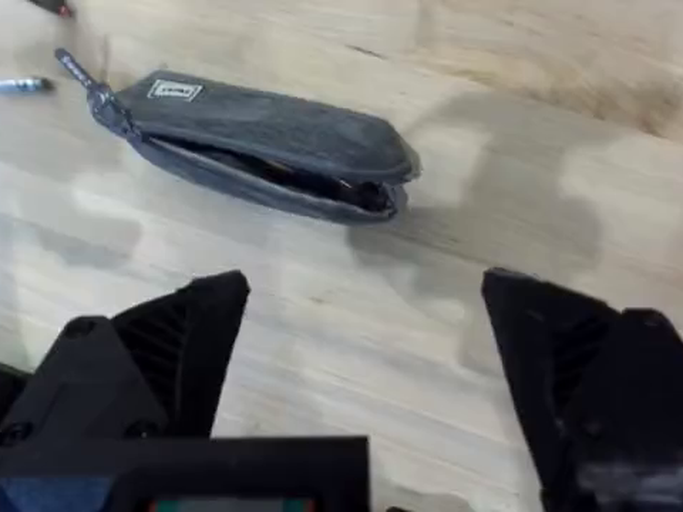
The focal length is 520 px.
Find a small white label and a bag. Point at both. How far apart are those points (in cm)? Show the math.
Small white label: pixel (165, 90), depth: about 38.7 cm
Bag: pixel (308, 157), depth: about 34.0 cm
Offset across the image: about 12.5 cm
Depth offset = 38.7 - 34.0 = 4.7 cm
Straight-line distance = sqrt(offset across the image^2 + depth offset^2) = sqrt(12.5^2 + 4.7^2) = 13.4 cm
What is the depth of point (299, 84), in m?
0.421
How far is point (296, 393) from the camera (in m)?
0.475
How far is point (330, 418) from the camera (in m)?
0.476
